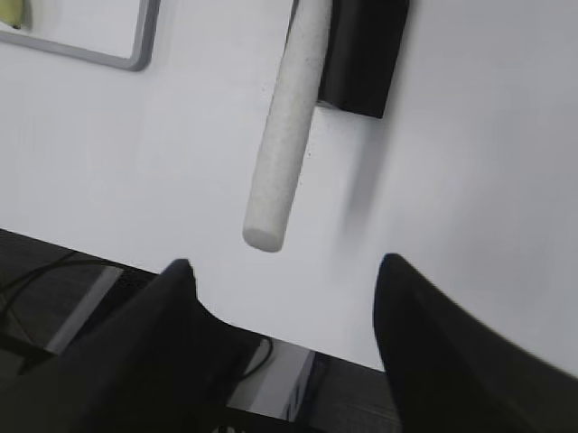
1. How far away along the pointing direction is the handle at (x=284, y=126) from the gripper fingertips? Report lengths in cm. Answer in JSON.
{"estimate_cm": 7.5}
